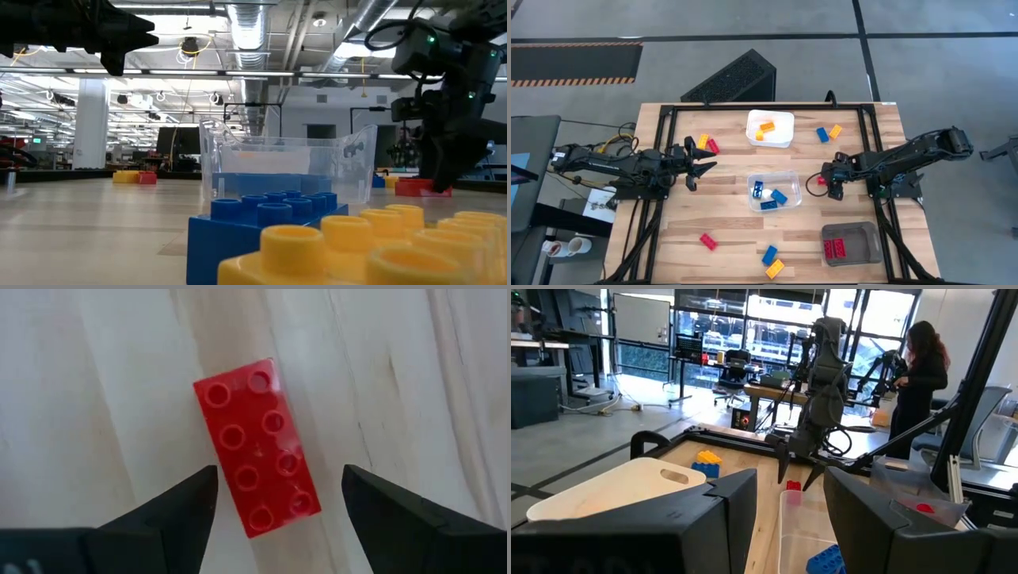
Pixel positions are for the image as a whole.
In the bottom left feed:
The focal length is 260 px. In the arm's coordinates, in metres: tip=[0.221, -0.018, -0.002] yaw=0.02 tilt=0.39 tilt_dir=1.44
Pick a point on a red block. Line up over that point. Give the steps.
Red block: pixel (258, 448)
Spot straight below the gripper: (282, 475)
Offset right in the picture ≈ -0.012 m
Offset up in the picture ≈ 0.012 m
Picture right, in the arm's axes = (cos(yaw), sin(yaw)) = (cos(0.02), sin(0.02)) = (1.000, 0.020)
Picture up, in the arm's axes = (-sin(yaw), cos(yaw)) = (-0.020, 1.000)
Move = offset right · picture right + offset up · picture up = -0.012 · (1.000, 0.020) + 0.012 · (-0.020, 1.000) = (-0.012, 0.012) m
Goal = tip + move = (0.221, -0.018) + (-0.012, 0.012) = (0.209, -0.006) m
Distance to move = √((-0.012)² + 0.012²) = 0.017 m
Lined up before moving (within 0.02 m)? 0.017 < 0.02, so yes
